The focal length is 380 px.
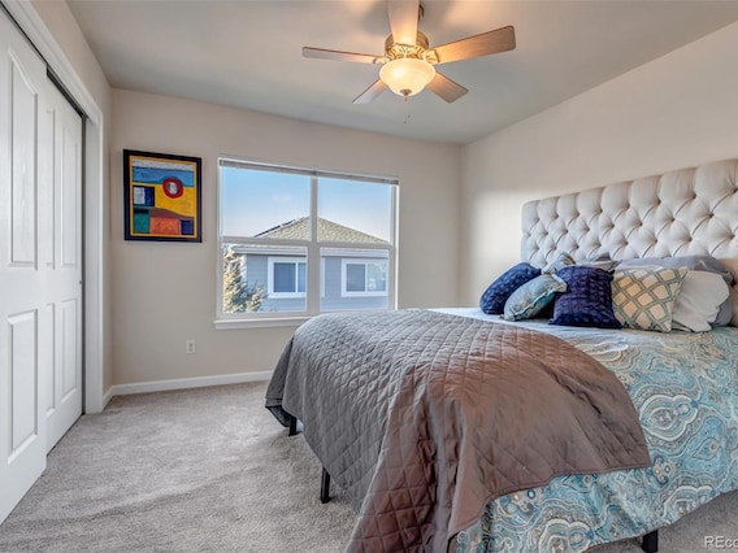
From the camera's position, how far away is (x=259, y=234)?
3.48 metres

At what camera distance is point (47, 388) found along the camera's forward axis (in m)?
2.03

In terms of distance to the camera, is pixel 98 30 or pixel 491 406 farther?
pixel 98 30

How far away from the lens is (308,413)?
5.83 feet

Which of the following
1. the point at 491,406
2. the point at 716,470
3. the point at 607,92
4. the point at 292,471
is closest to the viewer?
the point at 491,406

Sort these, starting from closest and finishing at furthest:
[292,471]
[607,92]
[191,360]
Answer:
[292,471], [607,92], [191,360]

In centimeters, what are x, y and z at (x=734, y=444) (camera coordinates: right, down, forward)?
(137, 63, 142)

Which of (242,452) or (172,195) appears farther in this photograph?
(172,195)

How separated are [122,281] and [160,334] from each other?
0.51m

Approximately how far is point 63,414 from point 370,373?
82.1 inches

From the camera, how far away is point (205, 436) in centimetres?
230

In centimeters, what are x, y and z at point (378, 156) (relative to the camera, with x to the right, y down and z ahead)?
(10, -120, 382)

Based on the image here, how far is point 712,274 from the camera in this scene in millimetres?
1885

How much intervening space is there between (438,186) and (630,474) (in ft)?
10.9

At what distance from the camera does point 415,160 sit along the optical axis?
400 cm

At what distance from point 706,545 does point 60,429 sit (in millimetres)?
3148

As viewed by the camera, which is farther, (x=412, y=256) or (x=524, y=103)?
(x=412, y=256)

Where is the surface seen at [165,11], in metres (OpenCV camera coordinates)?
(-1.07, -1.41, 2.03)

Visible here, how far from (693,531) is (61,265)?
328 centimetres

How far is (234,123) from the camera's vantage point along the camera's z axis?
329 cm

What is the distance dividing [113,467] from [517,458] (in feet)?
6.50

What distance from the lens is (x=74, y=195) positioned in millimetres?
2438

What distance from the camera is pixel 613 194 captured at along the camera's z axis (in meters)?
2.58
